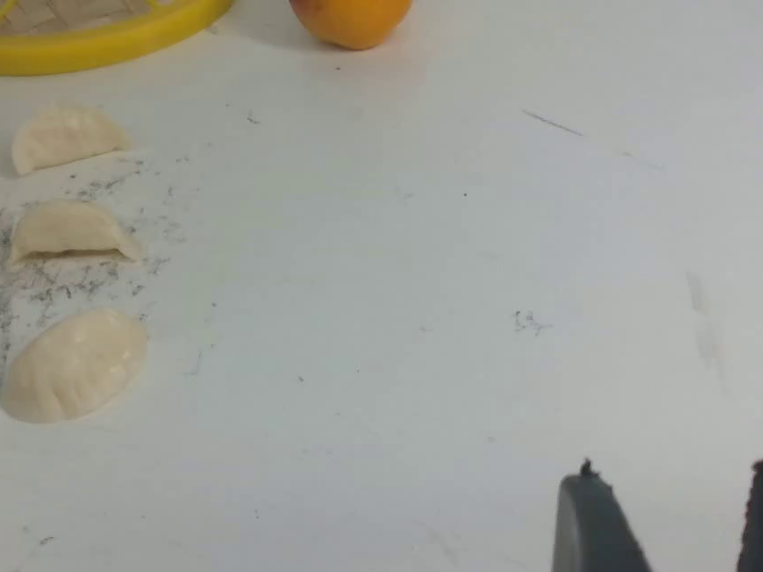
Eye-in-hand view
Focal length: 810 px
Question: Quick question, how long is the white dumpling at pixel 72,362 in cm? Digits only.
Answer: 5.6

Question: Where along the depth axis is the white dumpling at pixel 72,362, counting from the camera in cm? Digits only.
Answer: 29.2

